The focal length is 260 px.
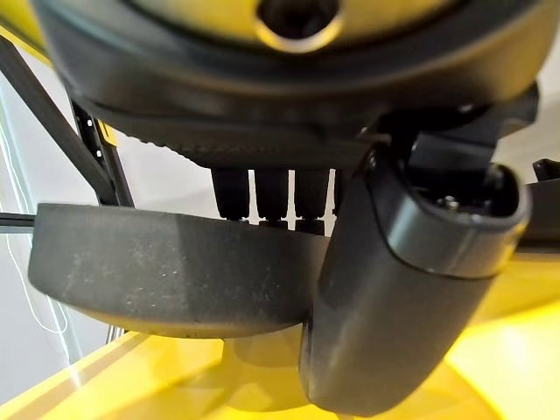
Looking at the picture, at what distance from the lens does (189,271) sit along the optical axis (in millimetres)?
84

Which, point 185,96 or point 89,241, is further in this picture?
point 89,241

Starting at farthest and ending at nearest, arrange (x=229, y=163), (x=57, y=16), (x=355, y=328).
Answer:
(x=229, y=163), (x=355, y=328), (x=57, y=16)

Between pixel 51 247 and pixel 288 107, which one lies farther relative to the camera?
pixel 51 247

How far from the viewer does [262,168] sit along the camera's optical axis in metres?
0.109

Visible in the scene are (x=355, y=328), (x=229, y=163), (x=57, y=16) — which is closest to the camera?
(x=57, y=16)

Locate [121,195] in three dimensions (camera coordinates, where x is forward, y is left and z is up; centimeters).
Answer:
(55.3, 35.5, 5.1)

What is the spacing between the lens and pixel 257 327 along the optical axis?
0.090m

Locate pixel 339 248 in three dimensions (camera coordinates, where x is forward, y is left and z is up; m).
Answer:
(0.072, -0.013, -0.008)

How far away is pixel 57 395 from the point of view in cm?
12.7

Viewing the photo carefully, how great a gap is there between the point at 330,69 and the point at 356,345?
0.069 m

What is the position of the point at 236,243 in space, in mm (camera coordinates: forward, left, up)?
(87, 18, -8)

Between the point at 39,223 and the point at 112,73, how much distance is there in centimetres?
7.1

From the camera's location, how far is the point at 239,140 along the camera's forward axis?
6.6 centimetres

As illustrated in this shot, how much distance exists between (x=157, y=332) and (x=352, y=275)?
0.215 ft

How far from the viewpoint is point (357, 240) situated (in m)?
0.067

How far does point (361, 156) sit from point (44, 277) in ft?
0.354

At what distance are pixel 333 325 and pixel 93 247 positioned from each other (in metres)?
0.076

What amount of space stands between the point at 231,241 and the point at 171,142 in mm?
35

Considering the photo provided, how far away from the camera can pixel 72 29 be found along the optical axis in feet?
0.145

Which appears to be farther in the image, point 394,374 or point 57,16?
point 394,374

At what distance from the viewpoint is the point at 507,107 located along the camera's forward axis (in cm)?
5.4

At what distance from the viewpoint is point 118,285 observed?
8.0 cm
